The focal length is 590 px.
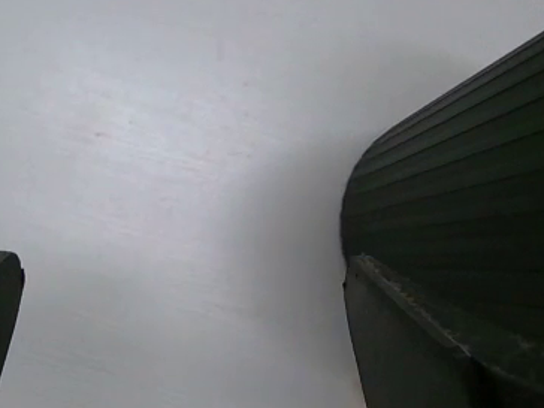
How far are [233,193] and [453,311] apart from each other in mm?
331

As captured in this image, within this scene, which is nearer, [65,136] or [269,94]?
[65,136]

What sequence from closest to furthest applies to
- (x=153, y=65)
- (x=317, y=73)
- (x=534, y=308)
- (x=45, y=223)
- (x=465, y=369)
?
(x=465, y=369) → (x=534, y=308) → (x=45, y=223) → (x=153, y=65) → (x=317, y=73)

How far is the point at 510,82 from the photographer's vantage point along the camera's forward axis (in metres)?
0.280

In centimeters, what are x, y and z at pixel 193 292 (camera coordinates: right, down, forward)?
(-5.6, 6.3, 41.4)

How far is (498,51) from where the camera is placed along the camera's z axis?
0.516 meters

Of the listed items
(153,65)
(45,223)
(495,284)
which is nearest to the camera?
(495,284)

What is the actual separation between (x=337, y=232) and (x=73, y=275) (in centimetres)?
19.6

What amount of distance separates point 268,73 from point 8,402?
0.297 metres

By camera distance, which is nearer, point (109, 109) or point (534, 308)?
point (534, 308)

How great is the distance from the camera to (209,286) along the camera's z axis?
418 millimetres

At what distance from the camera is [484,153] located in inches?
11.04

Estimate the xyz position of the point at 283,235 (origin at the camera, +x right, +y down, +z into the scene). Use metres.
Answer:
(0.007, 0.023, 0.439)

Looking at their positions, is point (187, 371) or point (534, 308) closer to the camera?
point (534, 308)

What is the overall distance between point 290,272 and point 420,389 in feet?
1.108

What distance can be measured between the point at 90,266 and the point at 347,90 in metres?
0.237

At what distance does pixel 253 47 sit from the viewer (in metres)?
0.447

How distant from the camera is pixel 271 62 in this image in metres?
0.450

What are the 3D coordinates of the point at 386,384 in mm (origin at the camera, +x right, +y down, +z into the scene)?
(22, 36, 120)

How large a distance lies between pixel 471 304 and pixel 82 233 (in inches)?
9.80

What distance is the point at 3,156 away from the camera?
0.382 m

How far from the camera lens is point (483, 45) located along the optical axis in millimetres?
512

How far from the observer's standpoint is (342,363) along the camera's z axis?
443 millimetres
